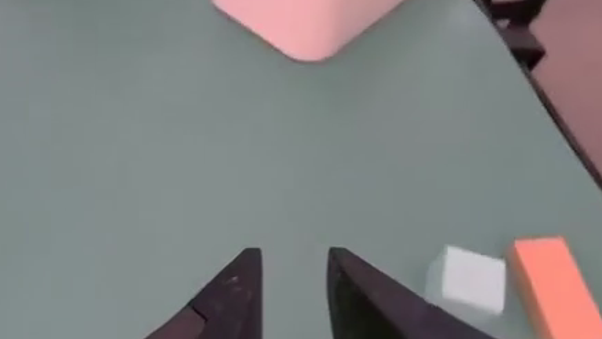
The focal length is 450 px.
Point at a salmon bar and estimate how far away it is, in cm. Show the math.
Position in the image: (561, 294)
Endpoints: (527, 312), (584, 284)
Span in the image = sqrt((584 - 527)^2 + (312 - 284)^2) = 64 px
Real span: about 3.3 cm
Depth = focal length * real span / span in the image = 450 * 3.3 / 64 = 23.2 cm
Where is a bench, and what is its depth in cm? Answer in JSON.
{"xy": [57, 181], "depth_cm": 28.1}
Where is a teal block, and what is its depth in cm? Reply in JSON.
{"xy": [469, 281], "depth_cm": 22.4}
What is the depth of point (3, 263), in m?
0.252
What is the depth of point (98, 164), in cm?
28.8
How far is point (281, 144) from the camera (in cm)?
30.0
